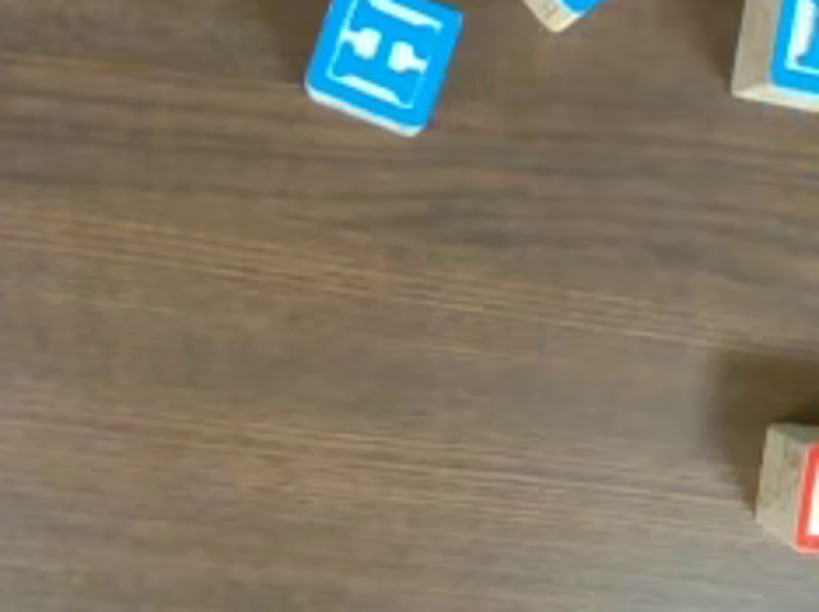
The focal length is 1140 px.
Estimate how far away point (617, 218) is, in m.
0.317
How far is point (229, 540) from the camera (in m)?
0.311
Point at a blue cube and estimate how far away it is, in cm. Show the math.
Position in the image: (386, 33)
Opposite edges: (322, 30), (442, 77)
Size in pixels = √((442 - 322)² + (77 - 30)²) = 129 px
True size ≈ 3.0 cm
Depth = focal length · true size / size in pixels = 1140 · 3.0 / 129 = 26.5 cm
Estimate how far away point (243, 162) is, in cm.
29.9
